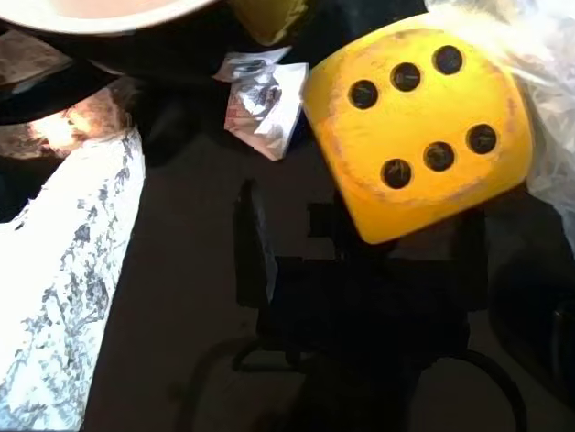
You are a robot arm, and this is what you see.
Ranking the spot at x=471, y=70 and the spot at x=164, y=276 by distance from the camera, which comes out farther?
(1) the spot at x=164, y=276
(2) the spot at x=471, y=70
(1)
Estimate the camera's range to the spot at x=464, y=420.
(1) 20 centimetres
(2) 10 centimetres
(1)
quick q: the spot at x=438, y=182 farther from cam than the spot at x=409, y=343?
(1) No
(2) Yes
(1)
